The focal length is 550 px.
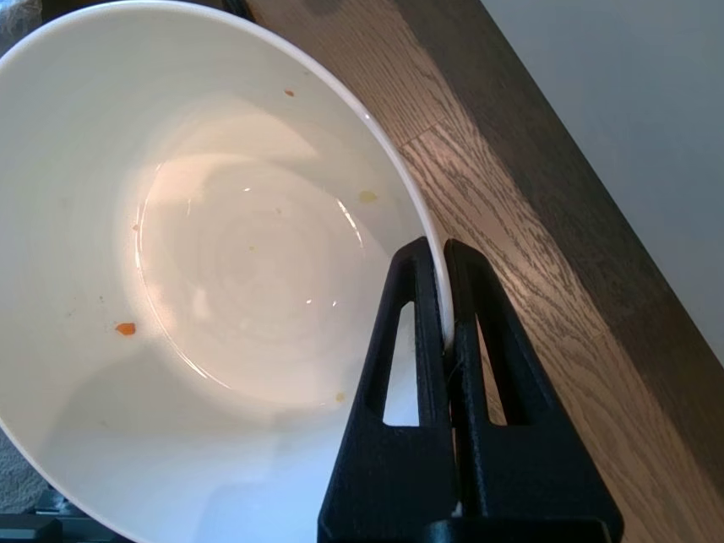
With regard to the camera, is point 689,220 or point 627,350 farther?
point 627,350

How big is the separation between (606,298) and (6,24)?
60.1 cm

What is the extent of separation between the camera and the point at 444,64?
645 millimetres

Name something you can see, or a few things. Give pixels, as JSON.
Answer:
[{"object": "dish", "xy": [106, 224]}]

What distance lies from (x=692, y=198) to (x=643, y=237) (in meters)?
0.116

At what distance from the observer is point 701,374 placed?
24.11 inches

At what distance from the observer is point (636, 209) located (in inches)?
19.23

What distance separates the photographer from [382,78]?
2.132 ft

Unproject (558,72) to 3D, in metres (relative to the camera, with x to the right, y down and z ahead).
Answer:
(0.173, -0.176, 0.473)

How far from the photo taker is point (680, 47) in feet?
1.043

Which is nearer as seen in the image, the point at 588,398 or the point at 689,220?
the point at 689,220

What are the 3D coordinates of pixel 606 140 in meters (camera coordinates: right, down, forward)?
(0.214, -0.114, 0.465)

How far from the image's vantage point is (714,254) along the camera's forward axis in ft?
1.349

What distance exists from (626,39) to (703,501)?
1.779ft

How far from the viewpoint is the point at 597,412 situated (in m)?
0.619

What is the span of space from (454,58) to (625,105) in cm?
28.4

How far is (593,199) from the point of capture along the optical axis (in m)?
0.624
